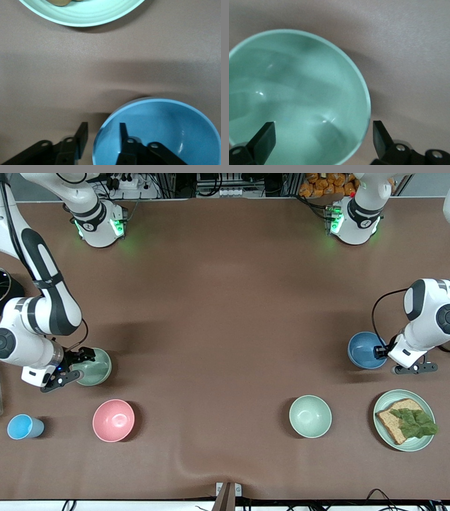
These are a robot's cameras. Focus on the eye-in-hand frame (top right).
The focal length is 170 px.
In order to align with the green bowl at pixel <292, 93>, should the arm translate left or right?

left

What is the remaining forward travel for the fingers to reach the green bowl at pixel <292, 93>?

31 mm

